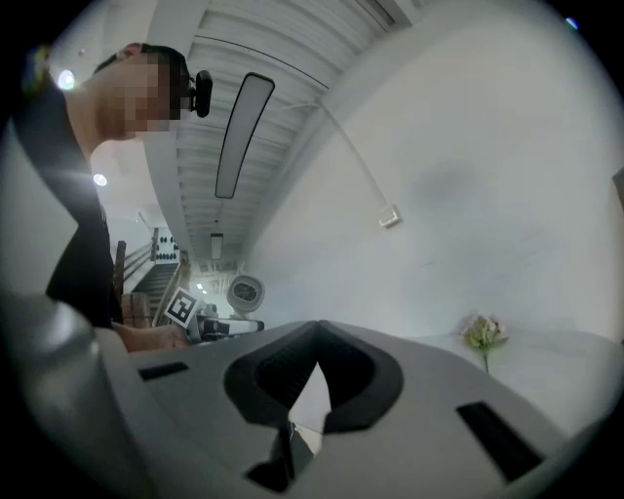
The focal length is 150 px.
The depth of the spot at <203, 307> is 25.2 centimetres.
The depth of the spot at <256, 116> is 76.4 centimetres.
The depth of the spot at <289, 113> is 108.4 centimetres.
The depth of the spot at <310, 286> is 120.7 centimetres.
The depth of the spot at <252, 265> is 269.4 centimetres.
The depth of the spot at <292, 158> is 139.1 centimetres.
